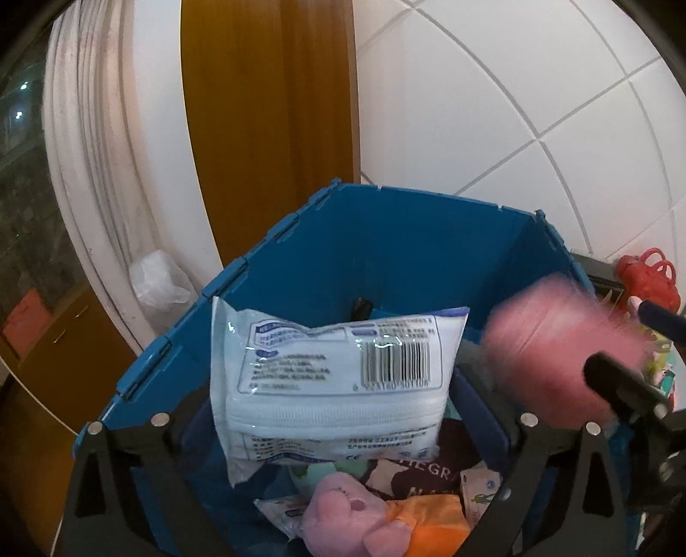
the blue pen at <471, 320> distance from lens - not in frame
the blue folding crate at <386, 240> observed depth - 20 inches
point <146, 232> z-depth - 39 inches
